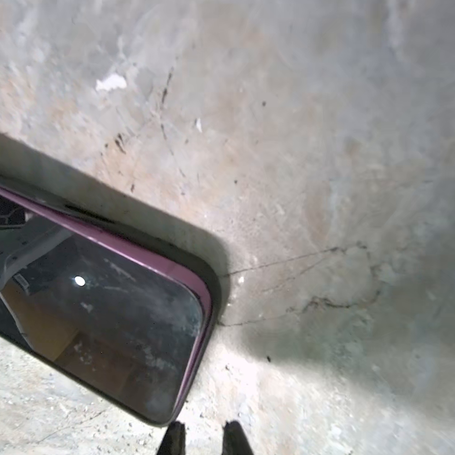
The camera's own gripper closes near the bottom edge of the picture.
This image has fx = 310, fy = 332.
wrist view, fingers at the black phone case at (210, 278), up or down? Use a full sentence.
Per the wrist feed, pointing the jaws at the black phone case at (210, 278) needs a move up.
With 1.4 centimeters more along my pointing direction, would I still be short of the black phone case at (210, 278)?
Yes.
left/right distance from the fingertips to the black phone case at (210, 278)
Use a full sentence.
The TCP must translate sideways to align with the black phone case at (210, 278), by 0.4 centimeters right.
